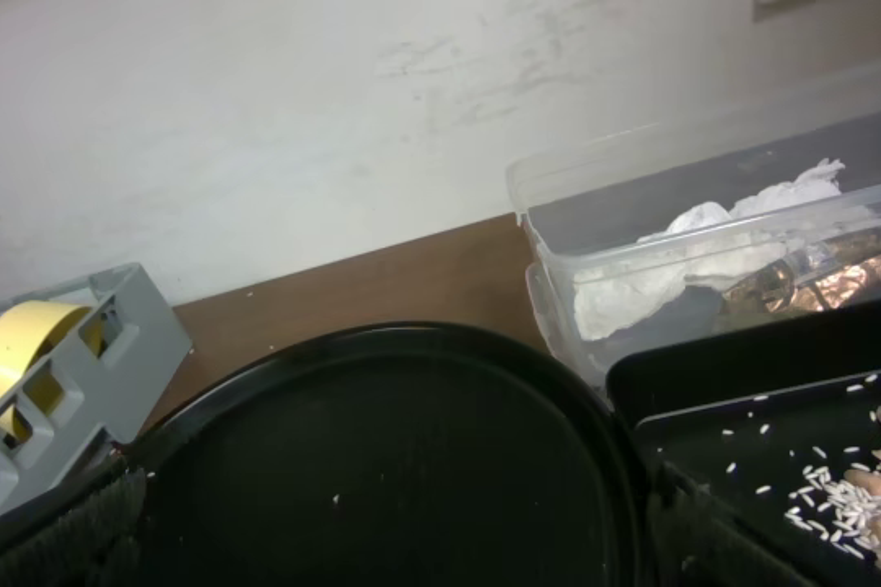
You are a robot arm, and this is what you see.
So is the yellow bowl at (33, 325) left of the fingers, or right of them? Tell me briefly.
Should be left.

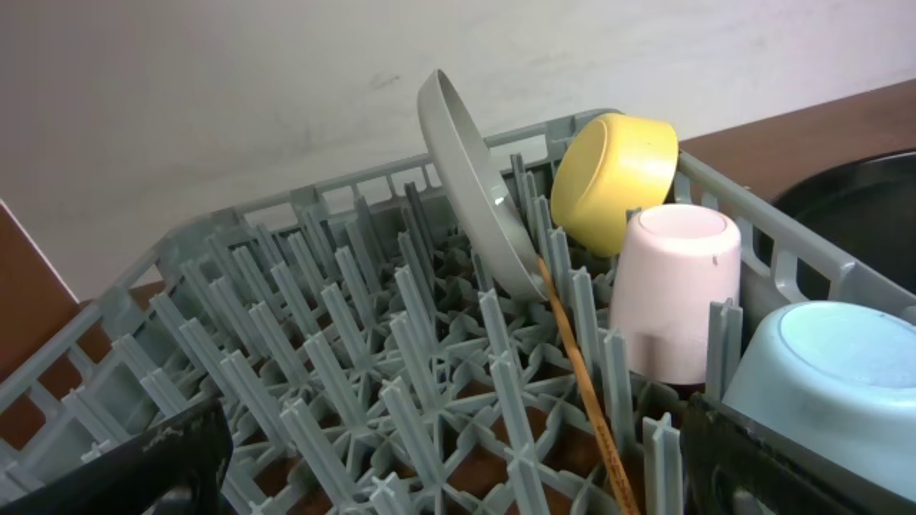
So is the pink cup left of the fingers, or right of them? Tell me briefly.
Should be right.

